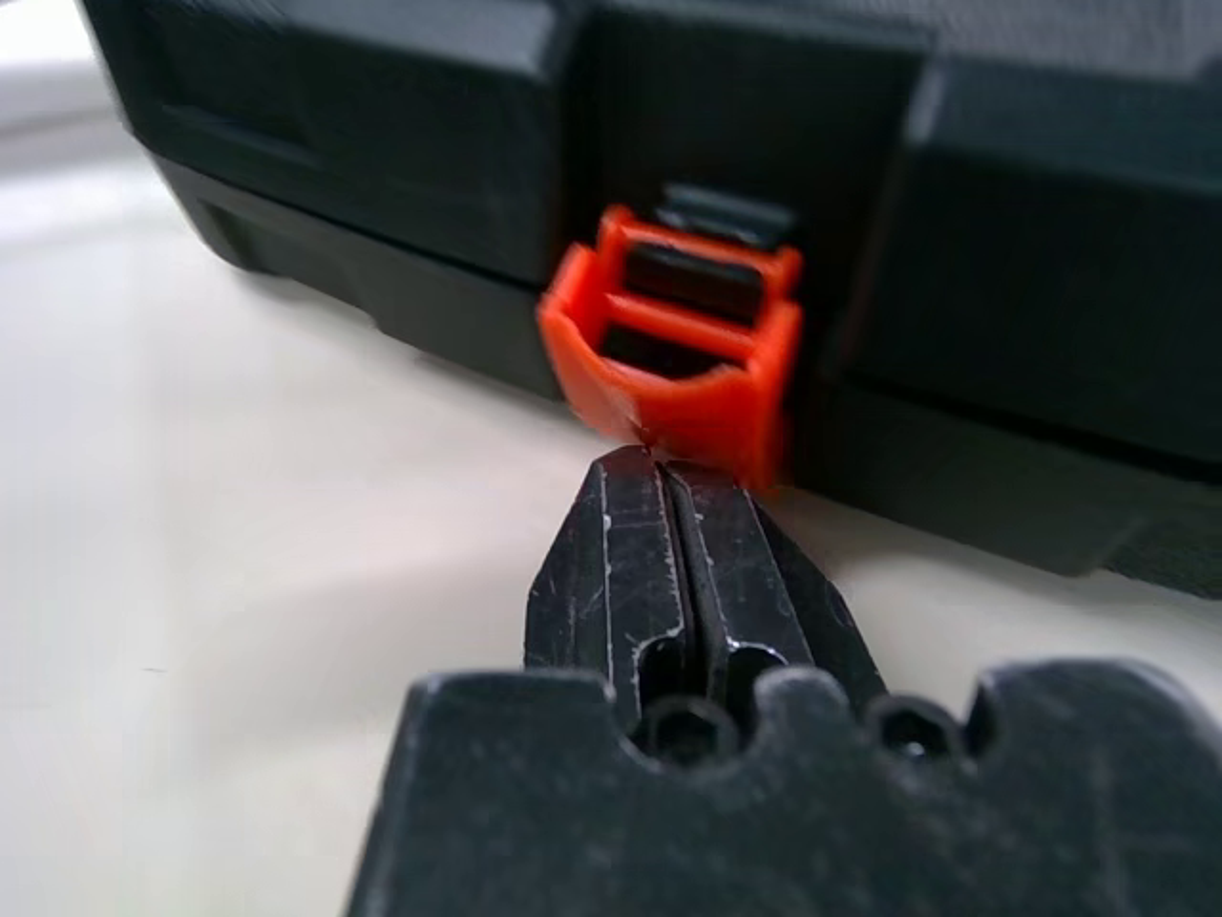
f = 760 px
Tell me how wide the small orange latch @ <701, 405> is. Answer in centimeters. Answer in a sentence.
The width of the small orange latch @ <701, 405> is 2.7 cm.
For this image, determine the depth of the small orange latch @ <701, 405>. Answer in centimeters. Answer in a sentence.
The distance from the camera to the small orange latch @ <701, 405> is 8.0 cm.
